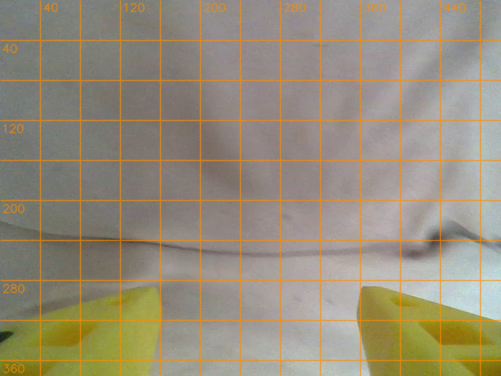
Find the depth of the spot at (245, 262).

Roughly 13 cm

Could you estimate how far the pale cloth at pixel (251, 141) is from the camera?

Roughly 11 cm

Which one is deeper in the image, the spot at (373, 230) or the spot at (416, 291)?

The spot at (416, 291)

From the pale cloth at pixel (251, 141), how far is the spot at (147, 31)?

Roughly 5 cm

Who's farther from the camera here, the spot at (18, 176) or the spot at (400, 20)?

The spot at (400, 20)

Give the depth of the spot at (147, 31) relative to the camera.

Roughly 9 cm

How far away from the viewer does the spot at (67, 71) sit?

Roughly 9 cm

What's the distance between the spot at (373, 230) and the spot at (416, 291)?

Roughly 6 cm

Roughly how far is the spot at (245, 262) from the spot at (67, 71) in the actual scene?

Roughly 9 cm

